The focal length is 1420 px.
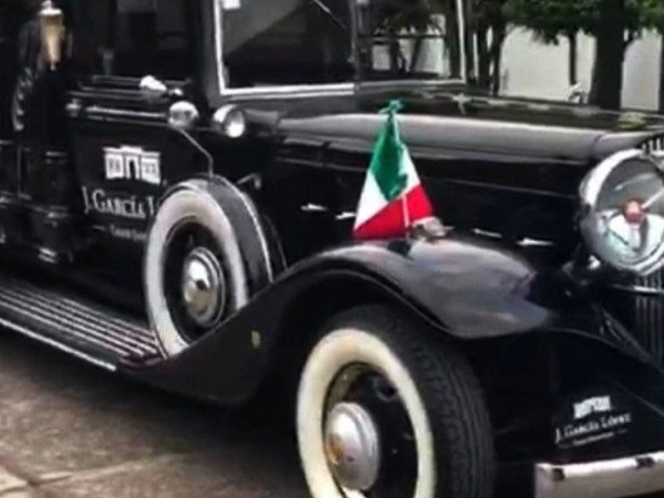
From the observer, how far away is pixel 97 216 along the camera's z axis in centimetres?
592

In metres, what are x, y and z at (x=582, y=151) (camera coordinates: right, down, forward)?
(0.72, -0.28, 4.08)

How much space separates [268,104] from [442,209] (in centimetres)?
98

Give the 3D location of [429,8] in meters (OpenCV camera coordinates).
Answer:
(0.39, -0.97, 5.72)

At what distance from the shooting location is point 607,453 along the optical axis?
394 centimetres

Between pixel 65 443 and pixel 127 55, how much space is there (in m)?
1.53

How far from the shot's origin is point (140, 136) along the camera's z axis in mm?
5525

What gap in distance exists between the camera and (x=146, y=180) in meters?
5.53

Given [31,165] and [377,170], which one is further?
[31,165]

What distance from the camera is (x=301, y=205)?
4.94 m

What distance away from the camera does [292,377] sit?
4705 mm

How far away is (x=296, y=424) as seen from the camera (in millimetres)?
4506

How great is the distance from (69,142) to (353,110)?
4.94 ft

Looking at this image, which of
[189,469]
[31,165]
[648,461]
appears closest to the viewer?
[648,461]

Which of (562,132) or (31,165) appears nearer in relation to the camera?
(562,132)

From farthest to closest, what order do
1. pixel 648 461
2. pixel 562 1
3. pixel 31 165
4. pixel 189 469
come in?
pixel 562 1
pixel 31 165
pixel 189 469
pixel 648 461

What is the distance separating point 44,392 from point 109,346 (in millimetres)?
720

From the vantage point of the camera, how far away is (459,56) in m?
5.80

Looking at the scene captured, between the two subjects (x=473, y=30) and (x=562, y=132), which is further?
(x=473, y=30)

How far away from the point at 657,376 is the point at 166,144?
221 cm

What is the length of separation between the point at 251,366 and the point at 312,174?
741 mm

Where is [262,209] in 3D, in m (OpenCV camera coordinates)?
(-0.24, -0.14, 5.05)

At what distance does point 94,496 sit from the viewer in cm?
474
